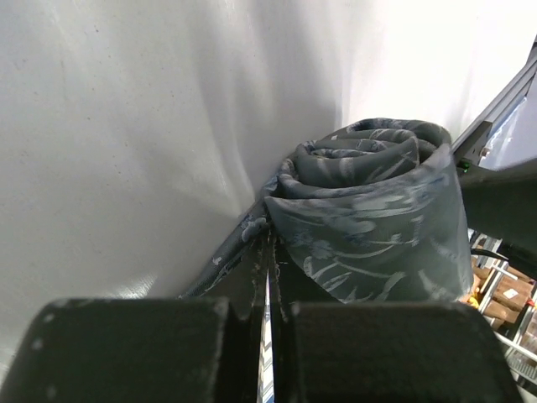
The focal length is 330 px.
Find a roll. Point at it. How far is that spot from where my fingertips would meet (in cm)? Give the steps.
Where the fingertips would meet: pixel (263, 237), depth ≈ 14.9 cm
Roll: pixel (369, 193), depth ≈ 10.5 cm
Ahead = object depth - fingertip depth = 10.5 - 14.9 = -4.4 cm
Right of the fingertips ≈ 3.5 cm
Down from the fingertips ≈ -1.9 cm
Total distance = sqrt(ahead^2 + right^2 + down^2) = sqrt((-4.4)^2 + 3.5^2 + (-1.9)^2) = 5.9 cm
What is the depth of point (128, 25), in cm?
7.7
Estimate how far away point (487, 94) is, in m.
0.35
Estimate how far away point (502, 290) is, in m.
3.40
